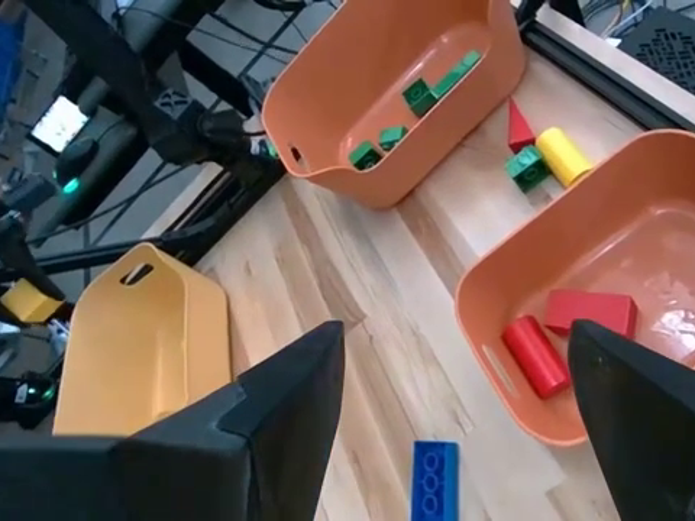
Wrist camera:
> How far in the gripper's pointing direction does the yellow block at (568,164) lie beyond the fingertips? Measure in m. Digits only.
0.315
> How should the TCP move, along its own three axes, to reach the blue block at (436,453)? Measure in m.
right 0.012 / down 0.226 / forward 0.210
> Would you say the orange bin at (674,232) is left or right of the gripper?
right
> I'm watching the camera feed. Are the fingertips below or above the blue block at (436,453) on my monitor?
above
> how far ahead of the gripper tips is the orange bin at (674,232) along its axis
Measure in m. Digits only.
0.250
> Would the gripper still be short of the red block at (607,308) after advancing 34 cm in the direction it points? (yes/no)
no
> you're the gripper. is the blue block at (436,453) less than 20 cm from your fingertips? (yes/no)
no
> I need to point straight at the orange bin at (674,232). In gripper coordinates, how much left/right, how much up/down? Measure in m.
right 0.194 / down 0.048
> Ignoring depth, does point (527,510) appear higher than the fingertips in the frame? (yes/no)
no
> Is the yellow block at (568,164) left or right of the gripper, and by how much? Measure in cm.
right 12.7
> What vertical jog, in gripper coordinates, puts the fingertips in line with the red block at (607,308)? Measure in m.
down 0.095
